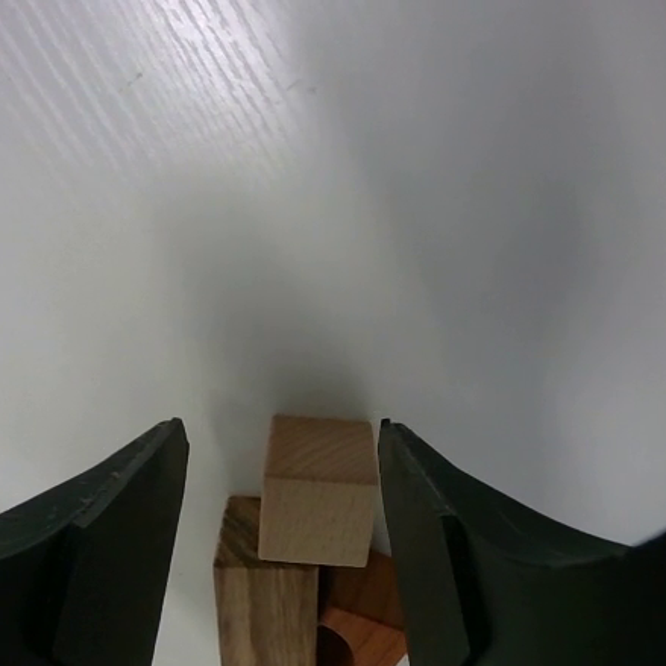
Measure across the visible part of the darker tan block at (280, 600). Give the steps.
Actual size ≈ 2.9 cm
Edge pixels: (216, 600), (317, 600)
Size in the image = 317 - 216 = 101 px
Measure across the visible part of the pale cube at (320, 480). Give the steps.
Actual size ≈ 4.1 cm
Edge pixels: (314, 565), (325, 418)
Size in the image = √((325 - 314)² + (565 - 418)²) = 147 px
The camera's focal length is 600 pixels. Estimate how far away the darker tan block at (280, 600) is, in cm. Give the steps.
Distance = focal length · actual size / size in the image = 600 · 2.9 / 101 = 17.2 cm
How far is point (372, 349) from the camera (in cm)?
16.6
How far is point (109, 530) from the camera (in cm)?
9.6
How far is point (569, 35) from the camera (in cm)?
13.1
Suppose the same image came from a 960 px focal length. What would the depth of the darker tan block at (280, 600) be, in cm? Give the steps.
Distance = focal length · actual size / size in the image = 960 · 2.9 / 101 = 27.6 cm
